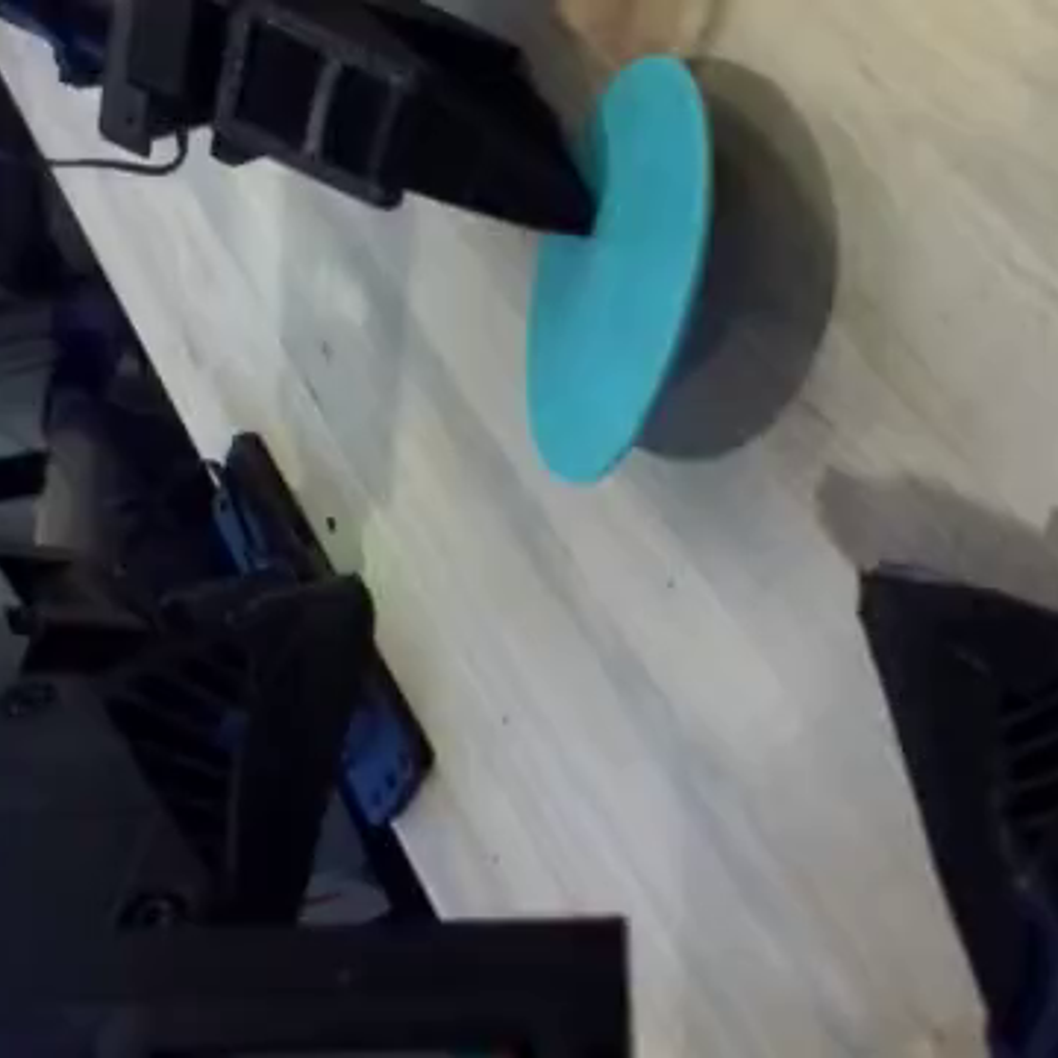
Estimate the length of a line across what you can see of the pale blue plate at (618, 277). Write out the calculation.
Physical size: about 11.4 cm
Edge pixels: (573, 480), (667, 56)
Apparent size = sqrt((667 - 573)^2 + (480 - 56)^2) = 434 px
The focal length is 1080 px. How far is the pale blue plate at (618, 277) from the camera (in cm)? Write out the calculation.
Depth = focal length * physical size / apparent size = 1080 * 11.4 / 434 = 28.4 cm
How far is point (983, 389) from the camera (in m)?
0.246
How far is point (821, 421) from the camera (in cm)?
28.2
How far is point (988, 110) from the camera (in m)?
0.232
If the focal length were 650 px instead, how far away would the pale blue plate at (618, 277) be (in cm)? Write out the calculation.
Depth = focal length * physical size / apparent size = 650 * 11.4 / 434 = 17.1 cm
